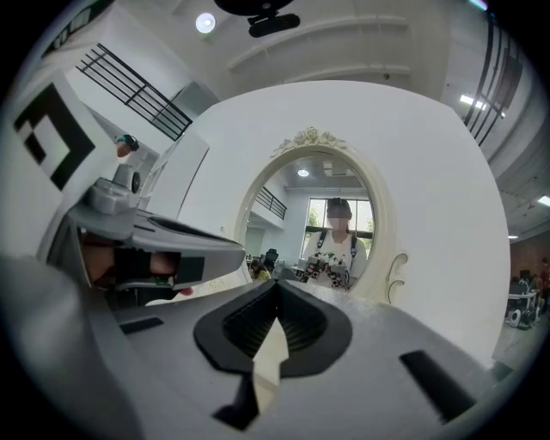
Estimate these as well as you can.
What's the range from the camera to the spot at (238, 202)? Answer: Seen from the camera, the spot at (238, 202) lies at a depth of 19.9 inches.
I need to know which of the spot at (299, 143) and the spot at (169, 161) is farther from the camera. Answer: Measured from the camera, the farther of the spot at (299, 143) and the spot at (169, 161) is the spot at (169, 161).
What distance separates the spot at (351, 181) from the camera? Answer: Looking through the camera, the spot at (351, 181) is about 14.6 inches away.
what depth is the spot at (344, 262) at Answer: The distance from the camera to the spot at (344, 262) is 12.4 inches.
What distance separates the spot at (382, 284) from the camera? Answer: The distance from the camera to the spot at (382, 284) is 8.9 inches.
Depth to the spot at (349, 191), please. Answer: From where the picture was taken, the spot at (349, 191) is about 14.6 inches away.
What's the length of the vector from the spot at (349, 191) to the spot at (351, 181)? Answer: The distance separating the spot at (349, 191) and the spot at (351, 181) is roughly 1.3 inches.
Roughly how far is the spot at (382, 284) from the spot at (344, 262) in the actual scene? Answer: The distance separating the spot at (382, 284) and the spot at (344, 262) is roughly 4.4 inches.
